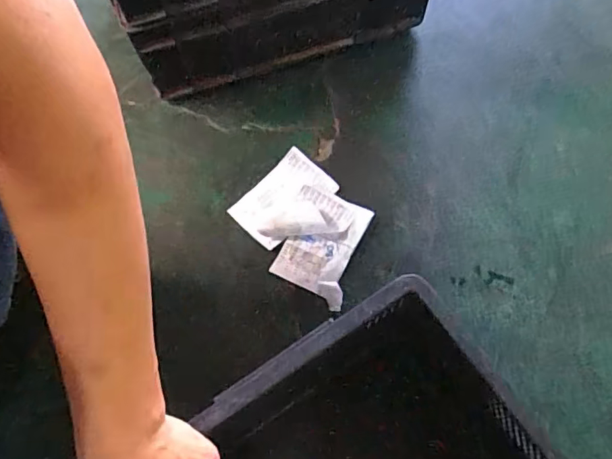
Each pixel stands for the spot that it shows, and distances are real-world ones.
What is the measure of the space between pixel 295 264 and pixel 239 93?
225 millimetres

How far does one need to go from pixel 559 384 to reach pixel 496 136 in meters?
0.263

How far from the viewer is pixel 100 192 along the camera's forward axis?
0.766 ft

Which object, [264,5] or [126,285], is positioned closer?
[126,285]

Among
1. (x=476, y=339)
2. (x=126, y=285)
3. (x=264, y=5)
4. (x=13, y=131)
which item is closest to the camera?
(x=13, y=131)

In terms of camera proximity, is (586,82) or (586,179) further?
(586,82)

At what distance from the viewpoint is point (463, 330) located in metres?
0.471

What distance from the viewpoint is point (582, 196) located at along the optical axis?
0.524m

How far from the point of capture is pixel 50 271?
0.241 meters

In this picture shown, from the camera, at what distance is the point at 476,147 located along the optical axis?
1.824 ft

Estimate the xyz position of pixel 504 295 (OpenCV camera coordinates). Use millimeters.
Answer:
(188, 62, 484)

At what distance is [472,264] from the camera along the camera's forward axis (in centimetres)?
49.7

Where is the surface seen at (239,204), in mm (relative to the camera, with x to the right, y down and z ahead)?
(-69, -26, 536)

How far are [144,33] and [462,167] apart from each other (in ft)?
1.146

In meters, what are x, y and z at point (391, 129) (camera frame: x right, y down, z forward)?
(0.095, -0.111, 0.569)

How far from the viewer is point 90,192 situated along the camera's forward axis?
0.231 metres

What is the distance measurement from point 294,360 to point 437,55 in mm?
416

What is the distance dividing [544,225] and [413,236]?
0.132 meters

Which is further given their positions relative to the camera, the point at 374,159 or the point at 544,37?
the point at 544,37

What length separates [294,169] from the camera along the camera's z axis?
0.537 meters

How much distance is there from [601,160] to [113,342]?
1.703 ft

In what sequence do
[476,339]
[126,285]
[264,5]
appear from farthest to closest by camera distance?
[264,5] > [476,339] > [126,285]

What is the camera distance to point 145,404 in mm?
279
